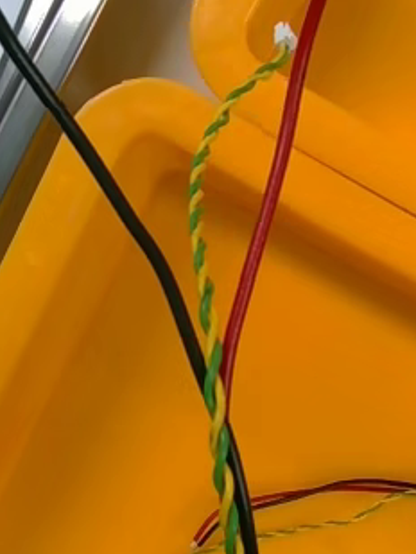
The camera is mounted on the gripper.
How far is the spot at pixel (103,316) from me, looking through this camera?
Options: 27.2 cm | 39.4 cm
27.2 cm
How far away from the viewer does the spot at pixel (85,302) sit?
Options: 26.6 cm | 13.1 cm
26.6 cm
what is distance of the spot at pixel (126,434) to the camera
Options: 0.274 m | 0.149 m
0.274 m
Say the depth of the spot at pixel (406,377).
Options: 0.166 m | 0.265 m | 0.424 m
0.265 m
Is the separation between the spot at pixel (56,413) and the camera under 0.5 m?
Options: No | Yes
Yes
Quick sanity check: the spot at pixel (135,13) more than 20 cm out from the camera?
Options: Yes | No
Yes
